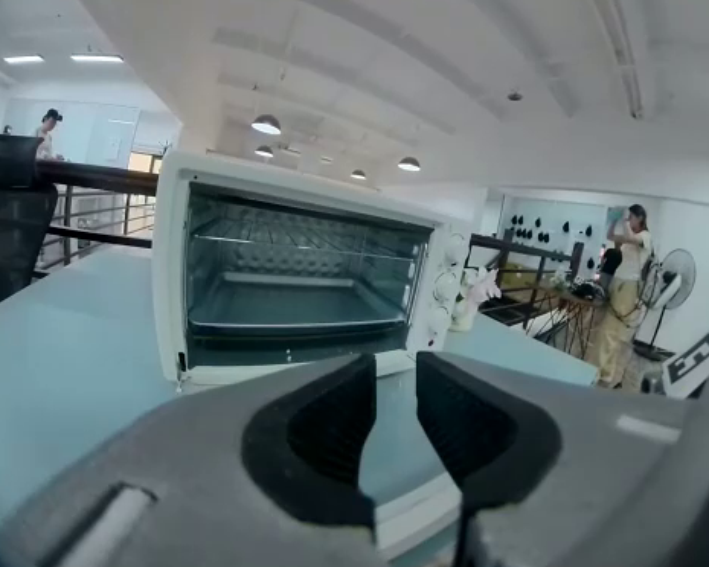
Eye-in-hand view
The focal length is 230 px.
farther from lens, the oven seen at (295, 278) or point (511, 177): point (511, 177)
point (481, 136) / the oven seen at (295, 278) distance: 507 cm
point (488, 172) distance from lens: 370 cm
